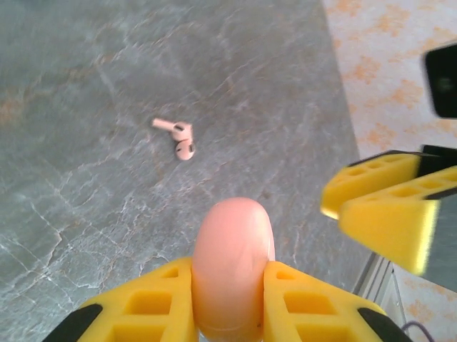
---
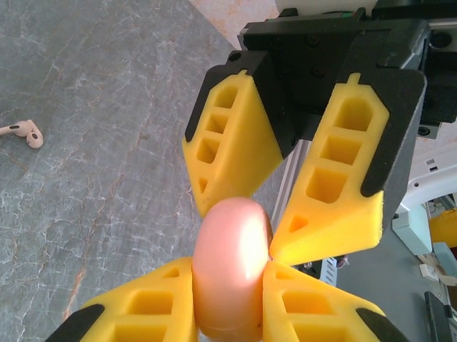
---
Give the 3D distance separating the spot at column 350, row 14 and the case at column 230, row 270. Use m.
0.108m

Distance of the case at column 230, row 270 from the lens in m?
0.074m

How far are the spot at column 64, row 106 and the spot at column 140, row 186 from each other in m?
0.124m

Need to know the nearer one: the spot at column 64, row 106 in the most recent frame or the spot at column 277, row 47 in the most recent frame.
The spot at column 277, row 47 in the most recent frame

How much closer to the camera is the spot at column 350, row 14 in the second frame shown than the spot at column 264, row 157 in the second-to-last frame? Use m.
0.212m

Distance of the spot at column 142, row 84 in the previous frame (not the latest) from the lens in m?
0.214m

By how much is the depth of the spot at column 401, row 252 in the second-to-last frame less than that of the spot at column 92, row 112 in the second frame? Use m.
0.212m

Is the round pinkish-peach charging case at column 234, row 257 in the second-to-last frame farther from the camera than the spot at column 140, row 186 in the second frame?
No

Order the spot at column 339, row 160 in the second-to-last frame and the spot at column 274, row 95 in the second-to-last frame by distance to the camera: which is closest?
The spot at column 274, row 95 in the second-to-last frame

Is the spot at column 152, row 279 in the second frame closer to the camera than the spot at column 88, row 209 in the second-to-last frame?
Yes

